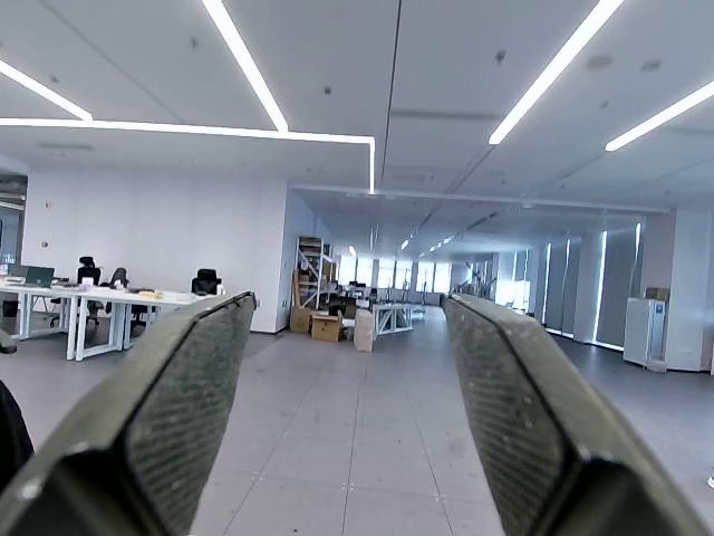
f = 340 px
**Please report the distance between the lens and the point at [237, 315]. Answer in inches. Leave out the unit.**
3.3

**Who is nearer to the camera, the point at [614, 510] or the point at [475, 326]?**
point at [614, 510]

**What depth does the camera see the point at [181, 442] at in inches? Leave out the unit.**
2.4

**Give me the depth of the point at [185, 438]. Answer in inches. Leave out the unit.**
2.5

